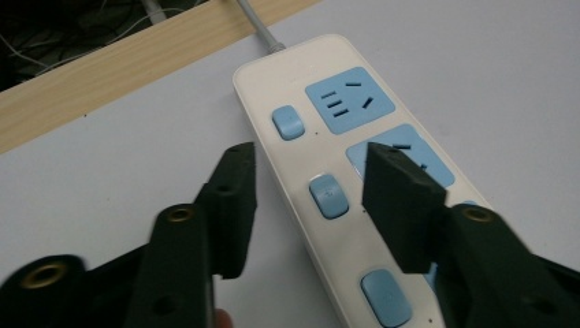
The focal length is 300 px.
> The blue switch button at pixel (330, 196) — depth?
123 millimetres or so.
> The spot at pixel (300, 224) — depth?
121 millimetres or so.
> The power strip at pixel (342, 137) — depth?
137 millimetres or so.
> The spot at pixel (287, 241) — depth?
146 millimetres or so.
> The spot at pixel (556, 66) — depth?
183 millimetres or so.
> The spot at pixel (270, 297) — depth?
134 millimetres or so.
